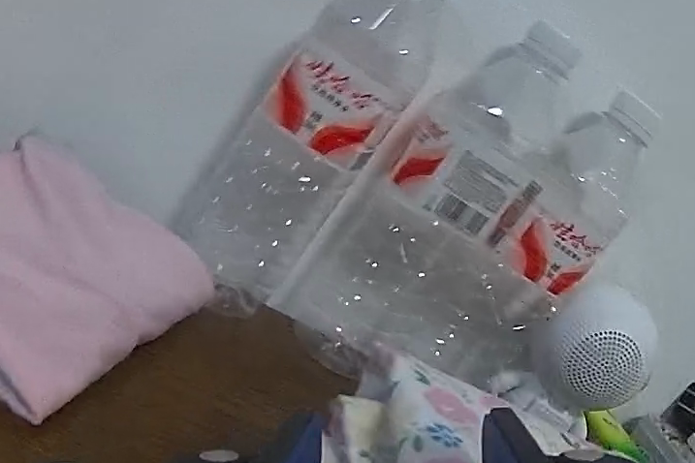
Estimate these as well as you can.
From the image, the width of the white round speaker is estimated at 78 mm.
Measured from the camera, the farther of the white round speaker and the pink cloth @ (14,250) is the white round speaker.
